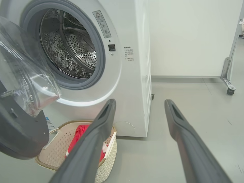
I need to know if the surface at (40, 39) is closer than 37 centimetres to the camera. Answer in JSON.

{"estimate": false}

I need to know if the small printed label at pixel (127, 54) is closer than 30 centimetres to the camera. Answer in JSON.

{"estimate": false}

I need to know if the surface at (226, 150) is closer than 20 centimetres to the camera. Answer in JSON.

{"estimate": false}

